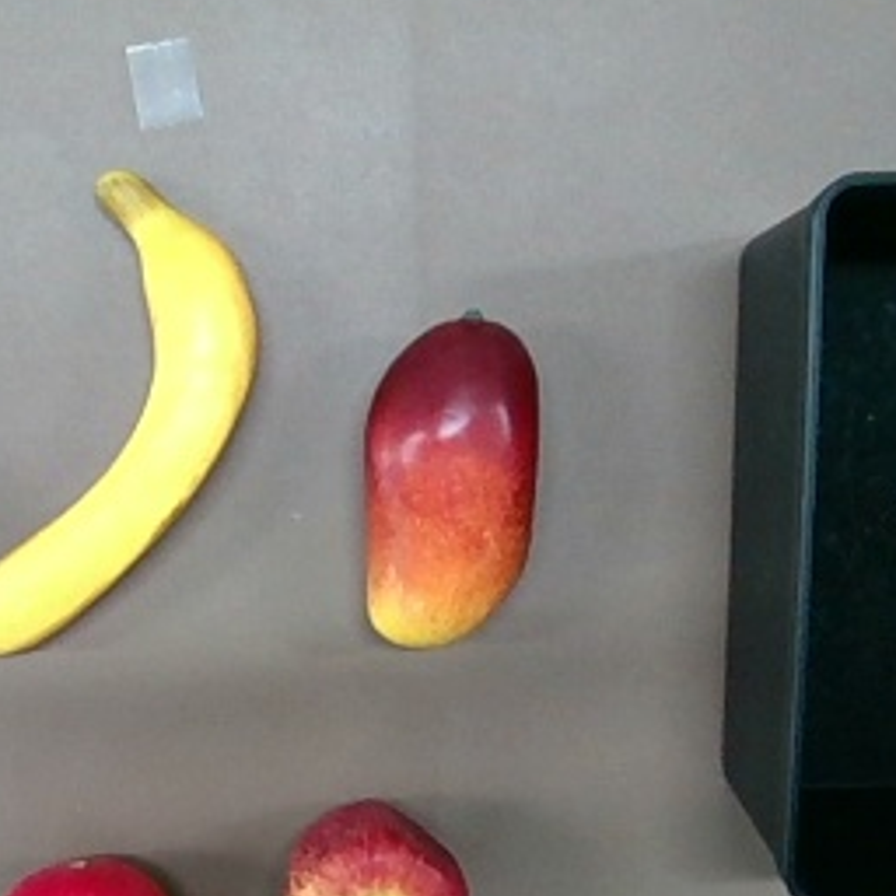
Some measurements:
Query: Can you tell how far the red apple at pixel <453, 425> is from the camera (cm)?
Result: 47.1 centimeters
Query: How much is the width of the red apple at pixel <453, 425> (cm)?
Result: 5.9 centimeters
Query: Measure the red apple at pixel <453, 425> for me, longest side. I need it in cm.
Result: 11.4 centimeters
